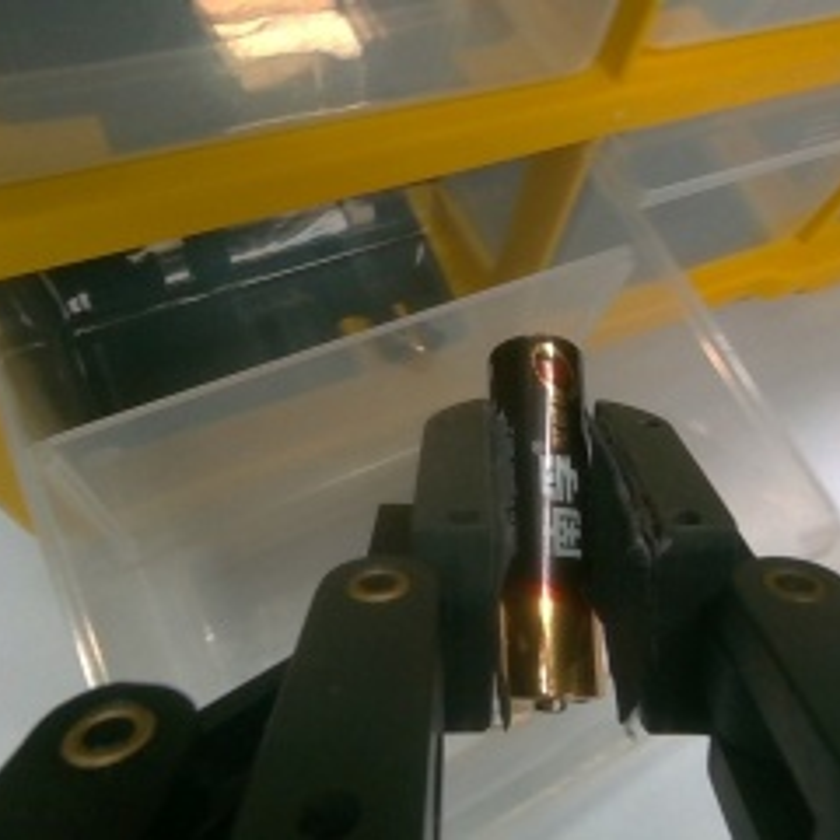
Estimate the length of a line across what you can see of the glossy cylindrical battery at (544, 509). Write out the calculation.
True size ≈ 4.5 cm
Opposite edges: (538, 337), (553, 707)
Apparent size = sqrt((553 - 538)^2 + (707 - 337)^2) = 370 px
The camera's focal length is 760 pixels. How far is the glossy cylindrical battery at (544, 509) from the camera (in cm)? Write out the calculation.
Distance = focal length * true size / apparent size = 760 * 4.5 / 370 = 9.2 cm
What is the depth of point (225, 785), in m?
0.06
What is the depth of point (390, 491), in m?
0.23
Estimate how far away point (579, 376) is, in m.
0.10
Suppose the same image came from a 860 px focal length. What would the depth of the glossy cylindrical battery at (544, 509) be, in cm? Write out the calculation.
Distance = focal length * true size / apparent size = 860 * 4.5 / 370 = 10.5 cm
